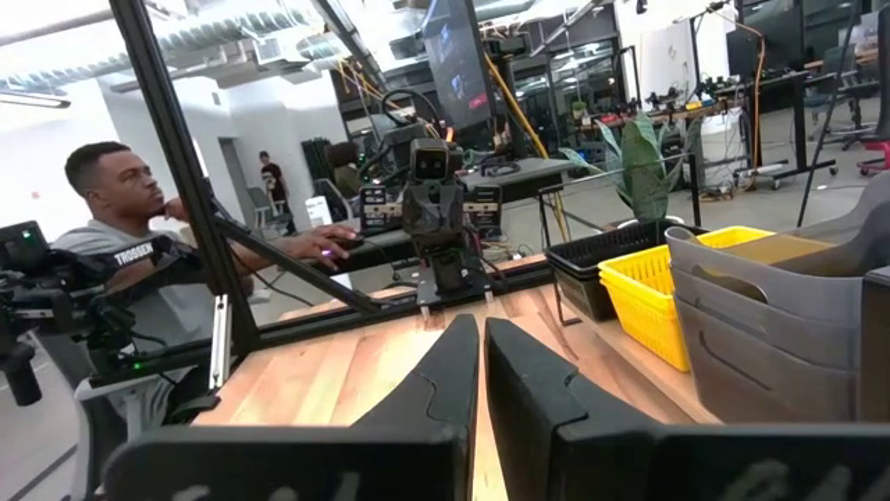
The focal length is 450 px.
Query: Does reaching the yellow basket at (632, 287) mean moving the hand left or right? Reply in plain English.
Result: To center on the yellow basket, the arm must translate right.
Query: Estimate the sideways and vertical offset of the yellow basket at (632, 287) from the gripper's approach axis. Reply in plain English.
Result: To center the yellow basket at (632, 287) on the tool axis, the gripper moves 152 mm to the right and 109 mm down.
